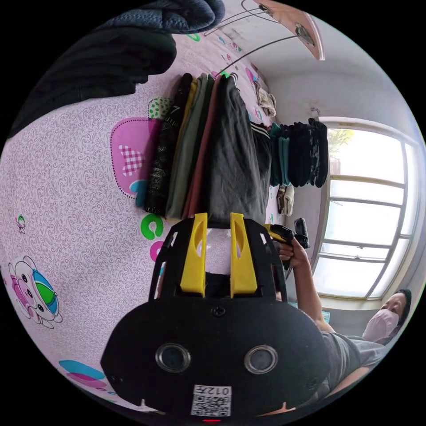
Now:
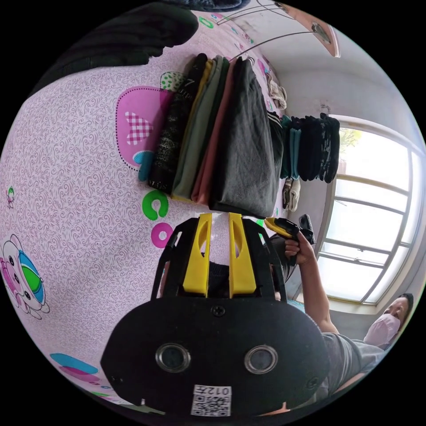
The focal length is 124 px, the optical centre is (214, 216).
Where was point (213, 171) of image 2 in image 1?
[199, 195]
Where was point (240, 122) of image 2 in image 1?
[222, 145]
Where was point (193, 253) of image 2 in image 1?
moved
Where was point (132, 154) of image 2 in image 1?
[128, 184]
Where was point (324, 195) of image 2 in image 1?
[318, 197]
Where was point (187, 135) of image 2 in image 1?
[176, 162]
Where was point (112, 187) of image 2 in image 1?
[114, 215]
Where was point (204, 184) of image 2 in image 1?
[192, 208]
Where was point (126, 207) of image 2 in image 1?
[127, 230]
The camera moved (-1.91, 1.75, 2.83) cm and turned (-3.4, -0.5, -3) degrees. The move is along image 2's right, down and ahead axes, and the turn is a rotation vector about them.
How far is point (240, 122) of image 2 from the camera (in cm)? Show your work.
Match in image 1: (222, 145)
Lens distortion: too large to triangulate
Depth ~ 16.1 cm
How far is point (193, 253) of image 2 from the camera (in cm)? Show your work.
Match in image 1: it moved, so can't triangulate
Depth ~ 8.2 cm
